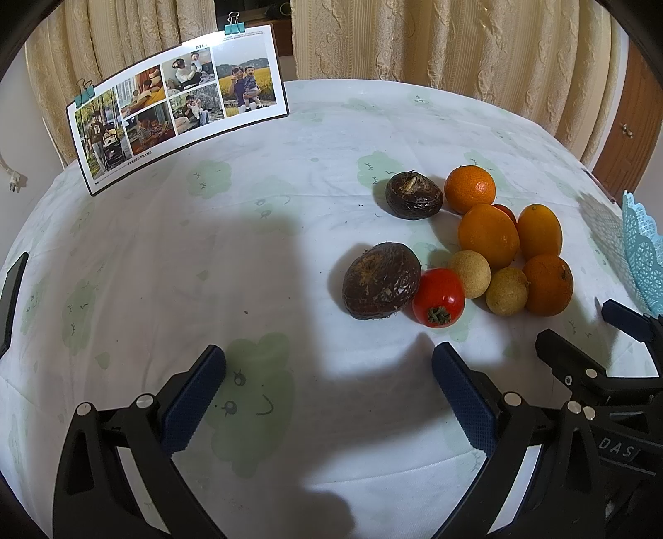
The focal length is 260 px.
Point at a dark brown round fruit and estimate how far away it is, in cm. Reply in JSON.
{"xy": [381, 281], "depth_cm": 10.7}
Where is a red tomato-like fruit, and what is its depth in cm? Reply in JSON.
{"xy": [438, 304], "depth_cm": 10.6}
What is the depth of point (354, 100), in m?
0.321
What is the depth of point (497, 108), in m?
0.359
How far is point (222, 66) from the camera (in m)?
0.217
